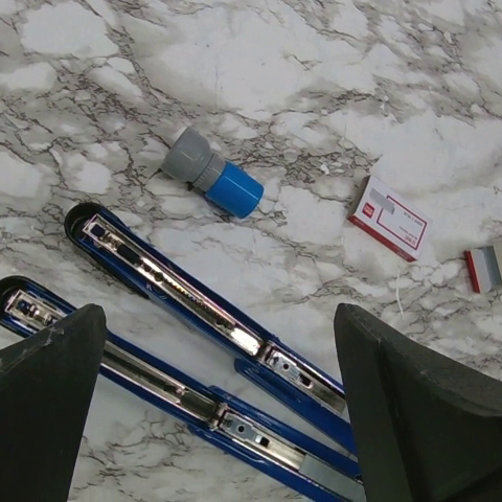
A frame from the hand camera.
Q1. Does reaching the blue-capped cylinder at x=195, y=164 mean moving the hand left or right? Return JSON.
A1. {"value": "left"}

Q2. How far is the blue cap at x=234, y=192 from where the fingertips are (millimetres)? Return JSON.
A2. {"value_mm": 156}

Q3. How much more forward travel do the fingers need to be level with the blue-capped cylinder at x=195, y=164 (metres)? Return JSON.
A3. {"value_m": 0.144}

